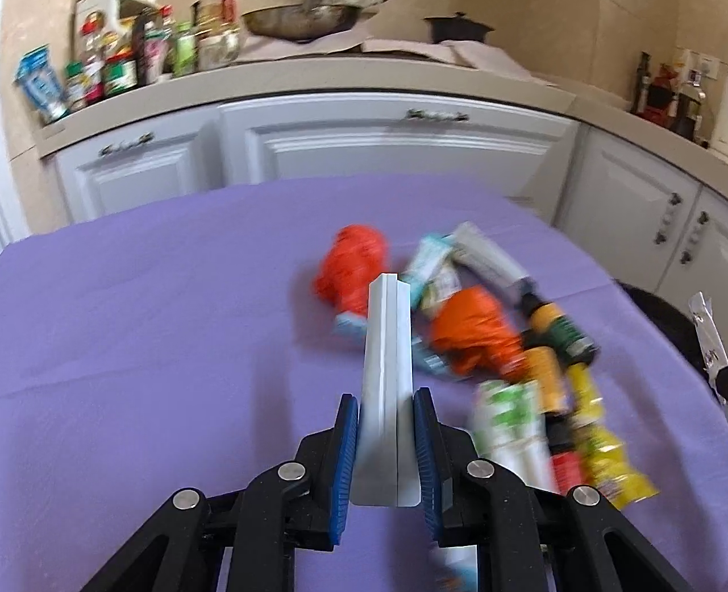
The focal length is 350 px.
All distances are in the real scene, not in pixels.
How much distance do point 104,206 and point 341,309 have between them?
2.200 ft

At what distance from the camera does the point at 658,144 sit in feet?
1.48

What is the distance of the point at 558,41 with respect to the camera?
28.74 inches

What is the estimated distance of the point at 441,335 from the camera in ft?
0.61

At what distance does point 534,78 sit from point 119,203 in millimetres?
1015

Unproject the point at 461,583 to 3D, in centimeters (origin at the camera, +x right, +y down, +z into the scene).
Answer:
(3.5, 10.6, 9.3)

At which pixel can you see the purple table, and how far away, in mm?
(123, 363), 198 mm

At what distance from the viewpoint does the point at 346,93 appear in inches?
21.29

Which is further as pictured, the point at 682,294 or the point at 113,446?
the point at 682,294

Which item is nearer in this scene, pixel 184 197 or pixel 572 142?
pixel 184 197

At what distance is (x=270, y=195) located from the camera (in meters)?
0.40

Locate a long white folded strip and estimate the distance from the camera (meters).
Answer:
(386, 368), 0.122 meters

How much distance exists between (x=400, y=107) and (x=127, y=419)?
0.61 m

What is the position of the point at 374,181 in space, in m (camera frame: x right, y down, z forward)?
(0.012, -0.148, 0.436)

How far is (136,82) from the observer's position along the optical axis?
0.50 meters

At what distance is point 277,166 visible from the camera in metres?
0.59

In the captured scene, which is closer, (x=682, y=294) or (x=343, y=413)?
(x=343, y=413)

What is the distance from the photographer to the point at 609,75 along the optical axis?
26.16 inches

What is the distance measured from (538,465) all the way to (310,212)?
1.058 ft
